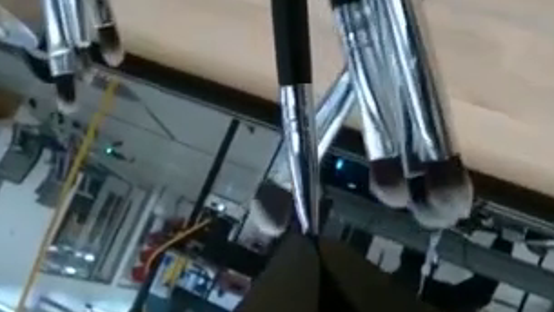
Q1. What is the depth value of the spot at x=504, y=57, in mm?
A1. Its depth is about 287 millimetres.

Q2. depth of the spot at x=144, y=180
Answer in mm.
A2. Roughly 4757 millimetres from the viewpoint.

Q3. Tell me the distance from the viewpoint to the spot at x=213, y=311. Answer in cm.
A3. Its depth is about 278.3 centimetres.

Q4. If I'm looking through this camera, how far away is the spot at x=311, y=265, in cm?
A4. Depth: 9.1 centimetres.

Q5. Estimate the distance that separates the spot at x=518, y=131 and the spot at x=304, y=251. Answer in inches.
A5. About 11.8 inches apart.

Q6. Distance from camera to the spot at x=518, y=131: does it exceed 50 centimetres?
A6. No.

